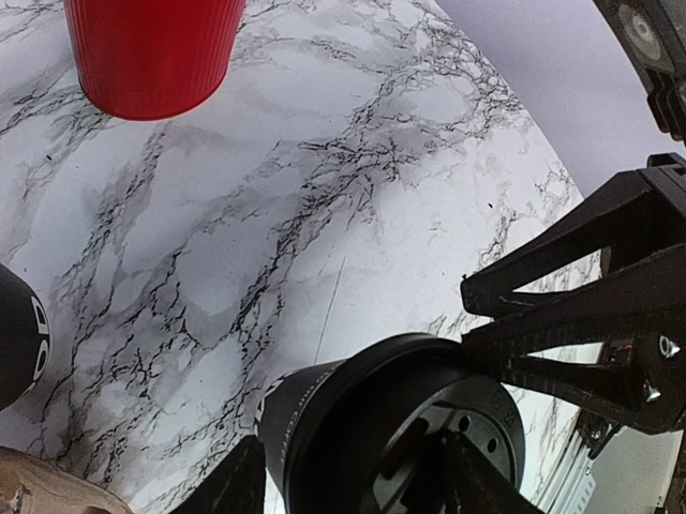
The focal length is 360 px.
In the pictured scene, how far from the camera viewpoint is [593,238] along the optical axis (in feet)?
0.336

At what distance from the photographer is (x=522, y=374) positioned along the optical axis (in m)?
0.102

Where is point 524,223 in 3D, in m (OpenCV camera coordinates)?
(0.171, -0.040, 0.324)

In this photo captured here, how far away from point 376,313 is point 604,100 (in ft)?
1.323

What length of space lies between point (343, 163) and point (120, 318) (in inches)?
6.75

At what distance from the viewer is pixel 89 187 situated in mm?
165

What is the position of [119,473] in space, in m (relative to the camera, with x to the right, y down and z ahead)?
(-0.121, 0.110, 0.141)

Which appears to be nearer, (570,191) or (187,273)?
(187,273)

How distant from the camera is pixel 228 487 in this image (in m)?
0.066

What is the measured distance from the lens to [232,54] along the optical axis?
22.2 centimetres

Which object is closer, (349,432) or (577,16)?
(349,432)

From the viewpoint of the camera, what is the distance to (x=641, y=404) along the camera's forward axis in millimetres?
83

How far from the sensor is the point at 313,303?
0.212 m

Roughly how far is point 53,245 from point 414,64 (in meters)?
0.323

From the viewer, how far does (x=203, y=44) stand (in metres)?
0.152

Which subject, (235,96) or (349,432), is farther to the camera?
(235,96)

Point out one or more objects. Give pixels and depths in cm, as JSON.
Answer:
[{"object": "coffee", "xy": [323, 429], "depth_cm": 8.5}]

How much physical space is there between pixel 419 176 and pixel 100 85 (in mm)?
230
